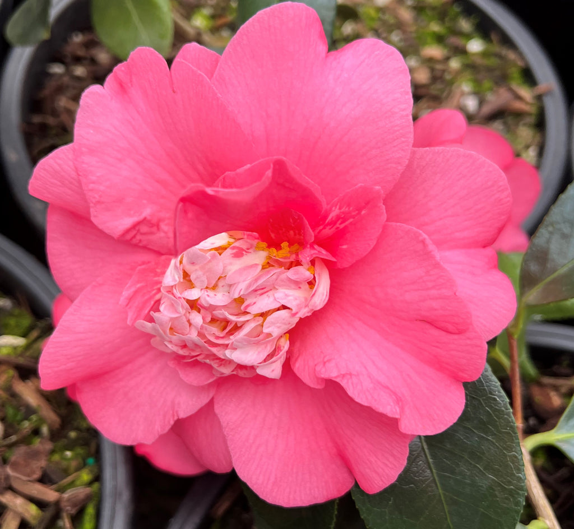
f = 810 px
Work out how long the wood chip located at (x=36, y=401) is.
A: 2.2 centimetres
B: 4.2 centimetres
-> A
I'm curious how wide the ruffled pink petal located at (x=395, y=334) is.
A: 0.8 centimetres
B: 1.8 centimetres
C: 3.8 centimetres
D: 8.2 centimetres
-> C
Which of the pink camellia flower located at (x=494, y=152) or the ruffled pink petal located at (x=395, y=334) is the shorter distance from the camera?
A: the ruffled pink petal
B: the pink camellia flower
-> A
Calculate the distance from the pink camellia flower located at (x=494, y=152) to the flower center located at (x=237, y=302).
A: 4.0 centimetres
B: 7.6 centimetres
C: 14.3 centimetres
-> C
Give me the direct distance from the ruffled pink petal located at (x=395, y=334) to the wood chip located at (x=36, y=401).
A: 4.1 centimetres
B: 7.8 centimetres
C: 14.9 centimetres
D: 28.4 centimetres
-> C
Can you estimate how wide the flower center located at (x=237, y=302) actually is?
A: 5.9 centimetres
B: 2.7 centimetres
C: 4.0 centimetres
-> C
